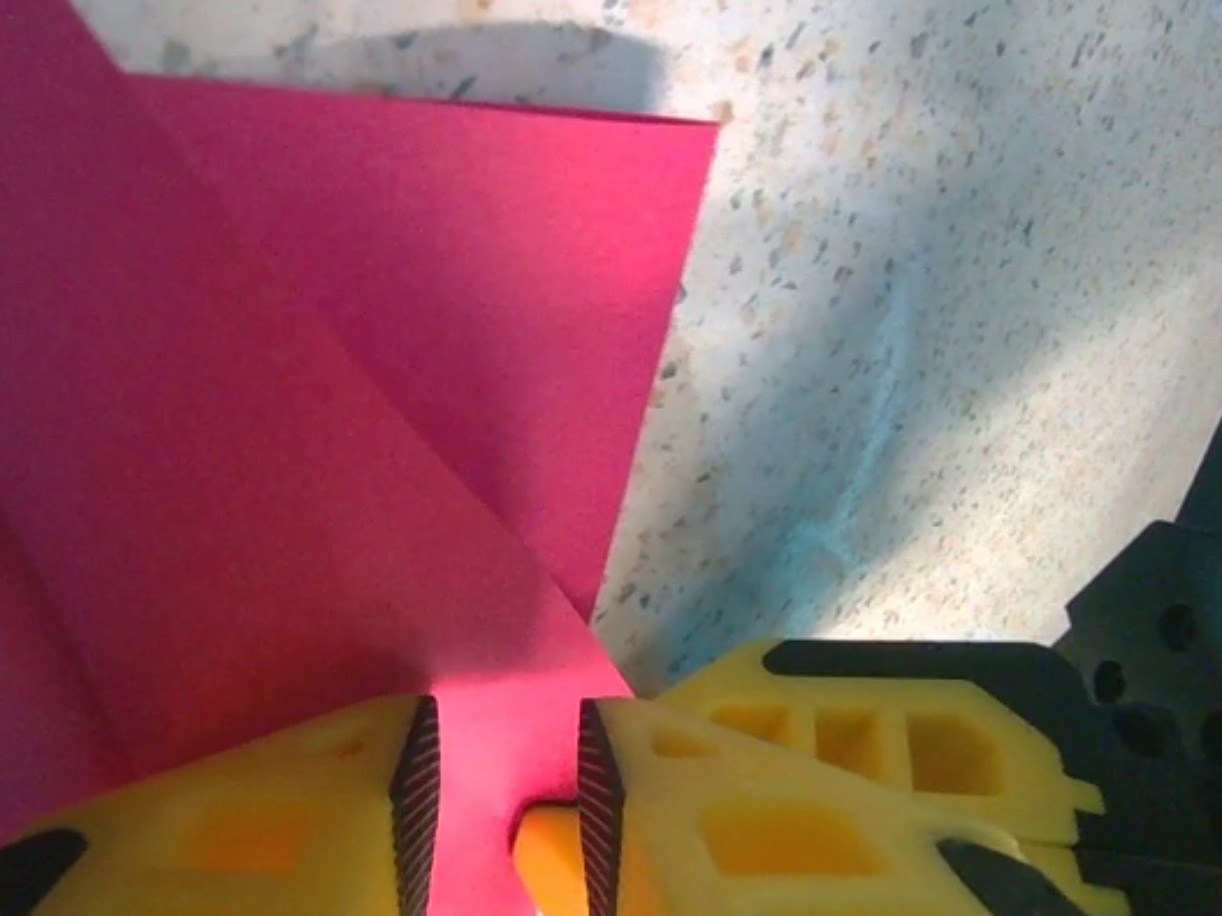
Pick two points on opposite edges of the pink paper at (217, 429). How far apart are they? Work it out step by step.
True span ≈ 2.7 cm
Edge pixels: (41, 574), (329, 338)
Span in the image = sqrt((329 - 41)^2 + (574 - 338)^2) = 372 px
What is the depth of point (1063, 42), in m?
0.153
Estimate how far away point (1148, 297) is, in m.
0.263
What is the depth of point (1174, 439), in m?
0.396
